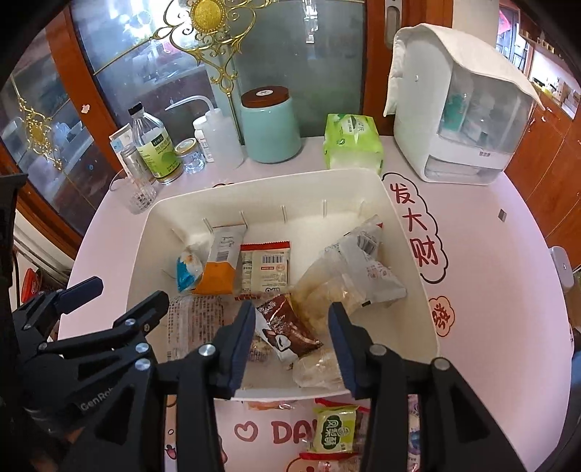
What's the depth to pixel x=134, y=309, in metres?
0.106 metres

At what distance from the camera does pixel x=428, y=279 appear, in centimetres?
26.2 centimetres

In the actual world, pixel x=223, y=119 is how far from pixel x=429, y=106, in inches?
13.4 inches

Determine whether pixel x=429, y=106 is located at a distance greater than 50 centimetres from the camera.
no

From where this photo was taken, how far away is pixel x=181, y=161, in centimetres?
40.0 centimetres

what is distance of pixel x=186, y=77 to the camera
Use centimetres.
31.2 centimetres

